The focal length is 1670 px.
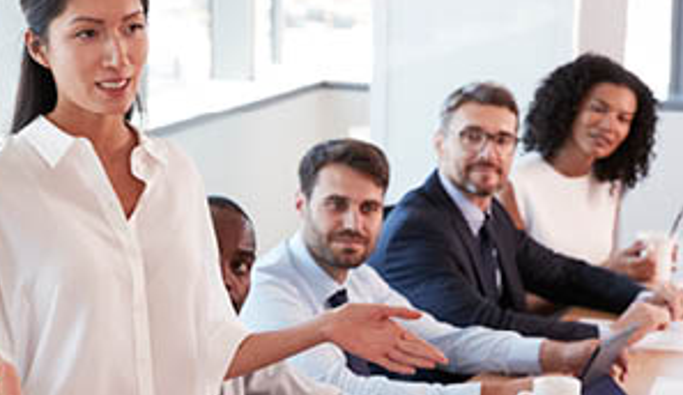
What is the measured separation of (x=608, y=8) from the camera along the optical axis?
6532 mm

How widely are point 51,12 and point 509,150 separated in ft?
6.91

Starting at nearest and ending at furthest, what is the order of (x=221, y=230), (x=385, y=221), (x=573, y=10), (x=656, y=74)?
(x=221, y=230), (x=385, y=221), (x=573, y=10), (x=656, y=74)

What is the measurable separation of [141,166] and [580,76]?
274cm

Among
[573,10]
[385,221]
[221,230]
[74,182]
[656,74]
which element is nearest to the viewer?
[74,182]

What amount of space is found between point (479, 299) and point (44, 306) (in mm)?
1873

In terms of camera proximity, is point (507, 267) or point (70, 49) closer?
point (70, 49)

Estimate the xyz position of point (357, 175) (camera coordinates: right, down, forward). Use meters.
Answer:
(0.03, -0.05, 3.55)

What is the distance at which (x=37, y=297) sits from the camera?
231cm

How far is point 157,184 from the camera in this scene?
2.44 metres

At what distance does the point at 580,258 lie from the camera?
4.90 metres

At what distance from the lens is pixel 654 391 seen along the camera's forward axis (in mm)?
3501

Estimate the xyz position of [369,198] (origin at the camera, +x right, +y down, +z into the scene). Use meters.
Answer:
(0.06, 0.00, 3.54)

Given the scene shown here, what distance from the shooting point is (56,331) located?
230 cm

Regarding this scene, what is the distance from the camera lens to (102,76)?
2.36 metres

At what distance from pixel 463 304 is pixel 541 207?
3.20 ft

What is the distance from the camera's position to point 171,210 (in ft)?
8.00

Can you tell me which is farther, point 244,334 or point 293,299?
point 293,299

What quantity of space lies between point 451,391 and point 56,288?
121 cm

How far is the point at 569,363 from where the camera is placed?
11.8 ft

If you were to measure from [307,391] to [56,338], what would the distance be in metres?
1.01

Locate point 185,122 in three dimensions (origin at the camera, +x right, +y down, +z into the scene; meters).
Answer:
(-0.67, -0.32, 7.18)

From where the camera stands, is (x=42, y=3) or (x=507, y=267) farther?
(x=507, y=267)
